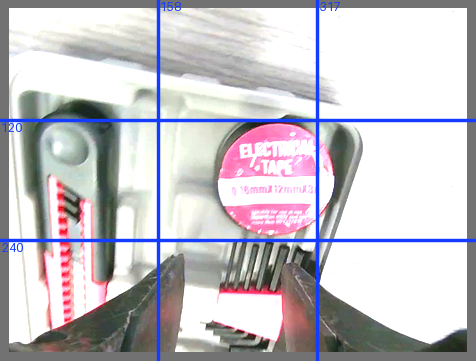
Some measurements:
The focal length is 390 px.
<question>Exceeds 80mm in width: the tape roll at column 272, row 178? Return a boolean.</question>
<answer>False</answer>
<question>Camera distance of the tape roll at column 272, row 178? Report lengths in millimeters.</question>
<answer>137</answer>
